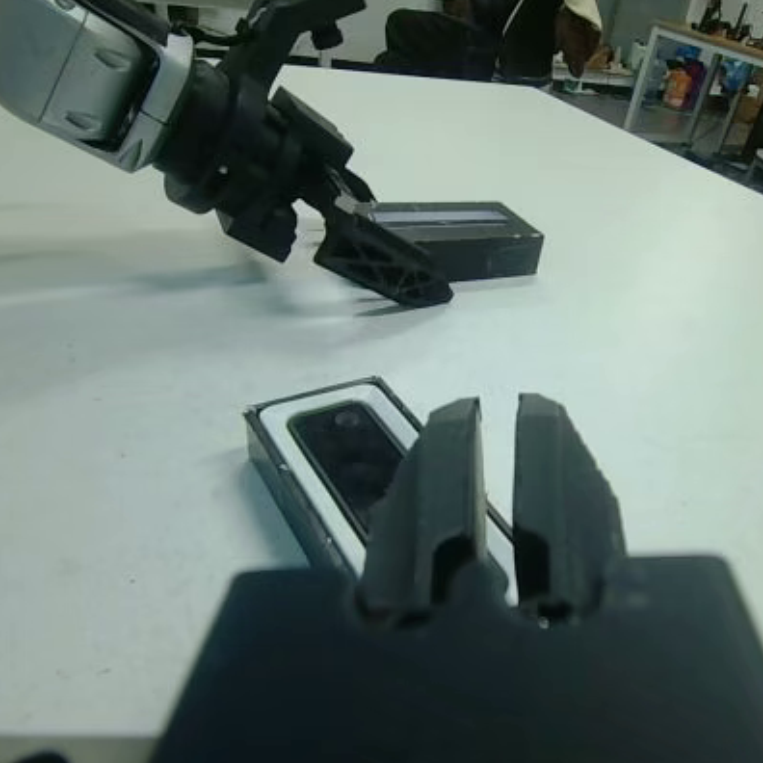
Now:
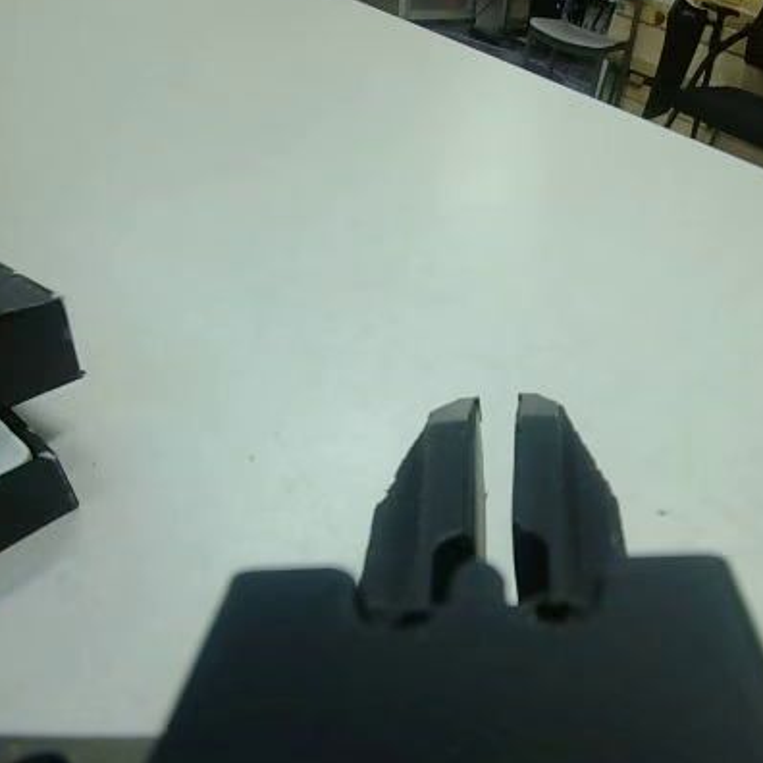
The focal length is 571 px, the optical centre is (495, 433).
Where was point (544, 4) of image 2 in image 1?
[762, 134]
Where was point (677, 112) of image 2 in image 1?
out of view
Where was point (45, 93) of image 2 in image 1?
hidden
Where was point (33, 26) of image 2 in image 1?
[405, 146]
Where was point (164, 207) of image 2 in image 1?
[544, 333]
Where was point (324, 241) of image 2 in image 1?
[684, 386]
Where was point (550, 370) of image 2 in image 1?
out of view
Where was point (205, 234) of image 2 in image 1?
[582, 365]
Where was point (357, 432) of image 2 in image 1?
out of view
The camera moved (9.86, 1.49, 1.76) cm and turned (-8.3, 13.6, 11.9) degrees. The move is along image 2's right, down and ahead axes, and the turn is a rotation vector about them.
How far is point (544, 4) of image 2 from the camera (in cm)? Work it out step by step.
Match in image 1: (762, 134)
Lens distortion: small
Corrected for the turn = (762, 134) rotated by (8.3, -13.6, -11.9) degrees = (553, 7)
Shift in x = 553 − 544 = 9 px, too small to triangulate
Estimated depth ≈ 398.6 cm
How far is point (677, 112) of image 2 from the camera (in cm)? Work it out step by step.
Match in image 1: out of view, so can't triangulate
Estimated depth ≈ 263.3 cm
